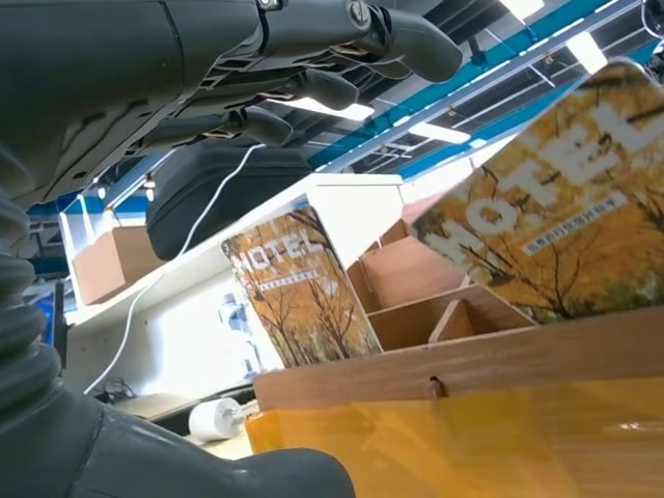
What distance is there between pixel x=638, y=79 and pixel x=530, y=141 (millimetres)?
18 mm
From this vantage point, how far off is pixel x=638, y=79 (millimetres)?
64 mm
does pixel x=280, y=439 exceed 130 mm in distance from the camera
yes
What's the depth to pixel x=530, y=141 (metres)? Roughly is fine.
0.08 m
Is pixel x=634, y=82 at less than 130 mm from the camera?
yes
